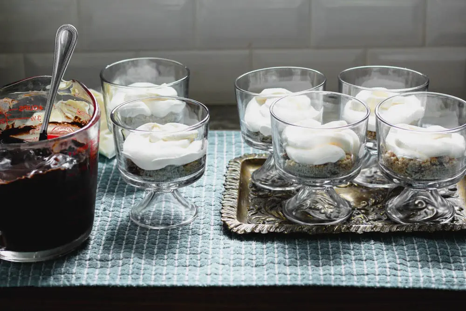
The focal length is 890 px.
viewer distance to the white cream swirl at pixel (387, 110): 83.8 cm
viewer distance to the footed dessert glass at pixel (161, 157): 76.7 cm
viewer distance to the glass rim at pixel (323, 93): 83.6 cm
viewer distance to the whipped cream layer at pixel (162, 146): 76.9 cm
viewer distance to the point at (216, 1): 104.7 cm
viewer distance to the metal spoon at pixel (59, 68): 77.4 cm
